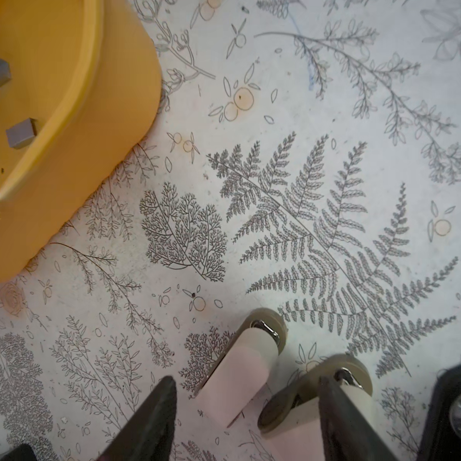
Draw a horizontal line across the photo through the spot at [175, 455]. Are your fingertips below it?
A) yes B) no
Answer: B
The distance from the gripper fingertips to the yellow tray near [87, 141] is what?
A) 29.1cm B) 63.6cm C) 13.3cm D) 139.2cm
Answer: C
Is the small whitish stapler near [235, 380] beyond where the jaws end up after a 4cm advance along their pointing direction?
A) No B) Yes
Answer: A
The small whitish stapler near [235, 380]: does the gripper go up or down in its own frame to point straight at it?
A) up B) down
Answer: B
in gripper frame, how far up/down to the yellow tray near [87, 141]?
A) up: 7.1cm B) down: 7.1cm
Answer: A
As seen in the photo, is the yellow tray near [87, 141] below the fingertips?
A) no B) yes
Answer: A
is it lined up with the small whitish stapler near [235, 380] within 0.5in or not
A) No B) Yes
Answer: A
